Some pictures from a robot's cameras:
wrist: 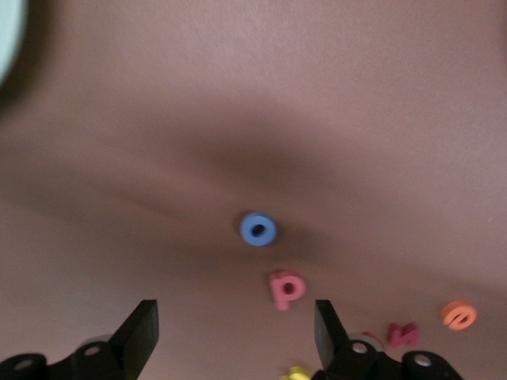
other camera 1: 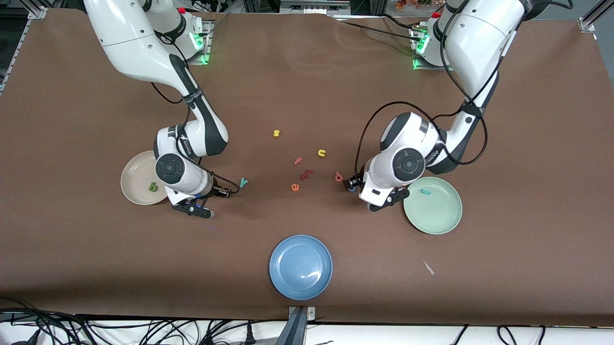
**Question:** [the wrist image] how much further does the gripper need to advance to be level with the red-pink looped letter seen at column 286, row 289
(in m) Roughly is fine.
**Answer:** 0.09 meters more.

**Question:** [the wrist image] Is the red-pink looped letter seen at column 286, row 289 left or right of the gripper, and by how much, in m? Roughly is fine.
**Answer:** Maybe 0.04 meters right.

